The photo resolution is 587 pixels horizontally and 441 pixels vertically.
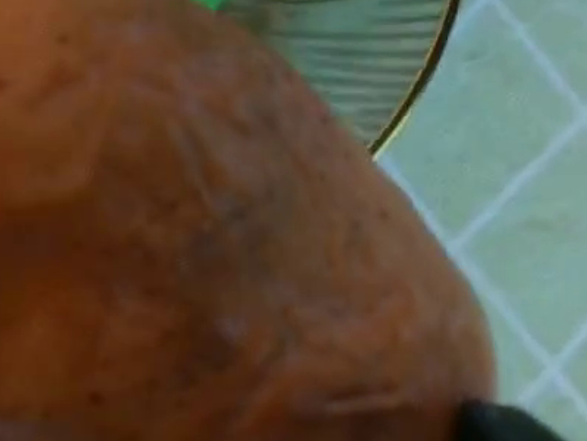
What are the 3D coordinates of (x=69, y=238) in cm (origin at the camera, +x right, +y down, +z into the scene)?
(-1.7, 0.1, 9.9)

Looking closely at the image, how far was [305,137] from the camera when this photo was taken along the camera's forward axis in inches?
4.46

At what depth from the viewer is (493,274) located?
1.142 feet

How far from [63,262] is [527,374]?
0.266 metres

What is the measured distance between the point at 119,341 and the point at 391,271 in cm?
2.6

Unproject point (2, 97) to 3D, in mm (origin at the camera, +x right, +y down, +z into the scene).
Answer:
(-22, -9, 99)

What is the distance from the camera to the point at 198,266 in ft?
0.335

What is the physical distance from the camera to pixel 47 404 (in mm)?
99

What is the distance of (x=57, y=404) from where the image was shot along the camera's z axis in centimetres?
9.9

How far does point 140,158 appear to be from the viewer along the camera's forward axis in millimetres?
101

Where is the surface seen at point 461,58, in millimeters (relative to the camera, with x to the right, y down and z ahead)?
(42, -41, 344)

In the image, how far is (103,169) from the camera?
0.327 ft

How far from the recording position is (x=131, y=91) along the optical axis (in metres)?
0.102

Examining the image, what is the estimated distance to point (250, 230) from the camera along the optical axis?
105 millimetres

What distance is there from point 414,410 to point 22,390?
0.107 ft
